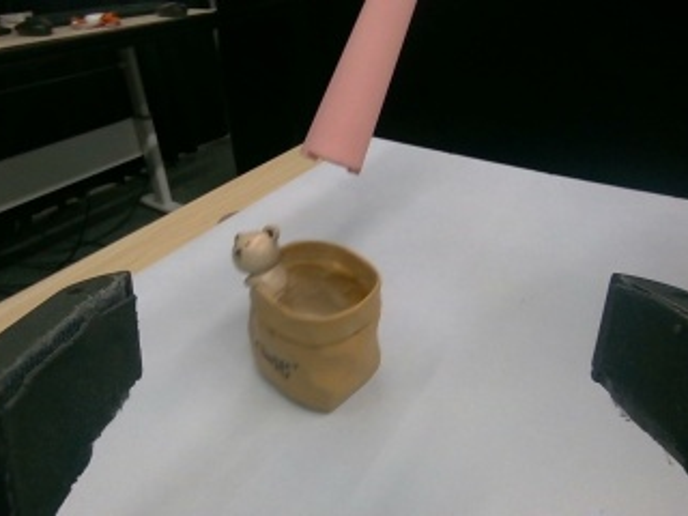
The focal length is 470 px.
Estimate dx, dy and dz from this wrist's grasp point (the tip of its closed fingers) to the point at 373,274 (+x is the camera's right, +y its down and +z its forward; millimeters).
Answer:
(12, 2, 160)

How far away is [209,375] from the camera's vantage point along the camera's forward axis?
30.9cm

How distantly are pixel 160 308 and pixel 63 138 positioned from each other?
59.31 inches

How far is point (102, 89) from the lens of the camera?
160.6cm

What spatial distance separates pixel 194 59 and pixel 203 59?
0.047 m

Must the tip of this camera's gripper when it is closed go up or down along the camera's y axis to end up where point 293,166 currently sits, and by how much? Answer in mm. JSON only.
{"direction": "up", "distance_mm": 132}

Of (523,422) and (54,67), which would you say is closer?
(523,422)

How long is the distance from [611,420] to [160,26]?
124.0 centimetres

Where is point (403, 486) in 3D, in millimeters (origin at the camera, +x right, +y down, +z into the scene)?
(31, 121, 247)

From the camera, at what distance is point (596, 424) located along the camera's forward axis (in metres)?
0.279

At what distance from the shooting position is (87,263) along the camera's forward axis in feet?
1.499

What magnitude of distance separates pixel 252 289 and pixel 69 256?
1.661m

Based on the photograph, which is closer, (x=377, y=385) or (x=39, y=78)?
(x=377, y=385)

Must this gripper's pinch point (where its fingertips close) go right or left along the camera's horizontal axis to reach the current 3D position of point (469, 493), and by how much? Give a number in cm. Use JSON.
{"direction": "right", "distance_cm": 6.1}

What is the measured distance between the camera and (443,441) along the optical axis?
26.9cm

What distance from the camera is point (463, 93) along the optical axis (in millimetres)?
833

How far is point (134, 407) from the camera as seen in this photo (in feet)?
0.943

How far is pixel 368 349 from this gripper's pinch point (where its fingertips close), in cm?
16.9

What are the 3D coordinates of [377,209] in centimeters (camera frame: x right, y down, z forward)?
(3.5, -5.1, 49.2)

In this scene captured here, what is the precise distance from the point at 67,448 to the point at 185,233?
1.515 feet

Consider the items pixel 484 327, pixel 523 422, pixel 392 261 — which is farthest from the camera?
pixel 392 261

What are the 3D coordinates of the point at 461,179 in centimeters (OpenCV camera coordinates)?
(13.5, -9.0, 54.4)

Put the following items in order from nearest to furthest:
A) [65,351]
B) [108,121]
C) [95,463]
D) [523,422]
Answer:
[65,351] → [95,463] → [523,422] → [108,121]

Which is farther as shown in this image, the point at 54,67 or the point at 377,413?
the point at 54,67

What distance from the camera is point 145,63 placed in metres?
1.702

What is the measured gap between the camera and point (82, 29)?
1108 millimetres

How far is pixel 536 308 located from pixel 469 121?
56.9cm
